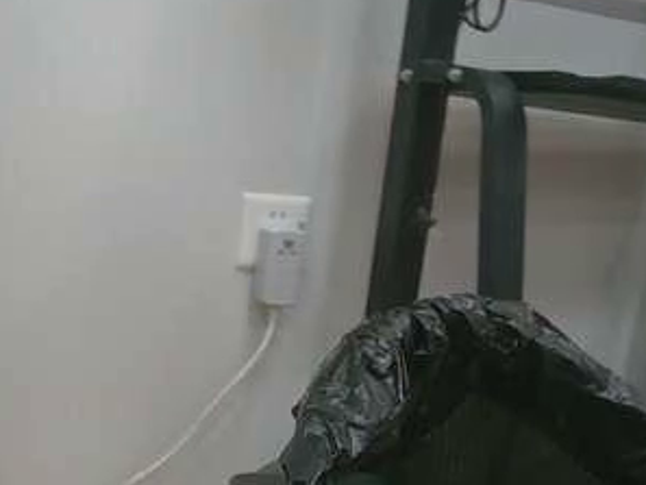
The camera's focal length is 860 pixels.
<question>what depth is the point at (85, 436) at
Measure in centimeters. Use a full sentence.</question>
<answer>The range from the camera to the point at (85, 436) is 91.0 centimeters.</answer>
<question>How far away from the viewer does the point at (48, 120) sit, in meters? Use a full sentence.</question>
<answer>From the viewpoint of this photo, the point at (48, 120) is 0.836 meters away.</answer>
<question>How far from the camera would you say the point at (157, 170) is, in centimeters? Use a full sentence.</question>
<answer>In this image, the depth of the point at (157, 170) is roughly 89.7 centimeters.</answer>
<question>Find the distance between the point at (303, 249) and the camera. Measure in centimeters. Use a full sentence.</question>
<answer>From where the picture was taken, the point at (303, 249) is about 98.0 centimeters away.</answer>
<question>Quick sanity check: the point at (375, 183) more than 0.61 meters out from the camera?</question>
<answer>yep</answer>
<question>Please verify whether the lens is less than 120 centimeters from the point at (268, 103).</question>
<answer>yep</answer>
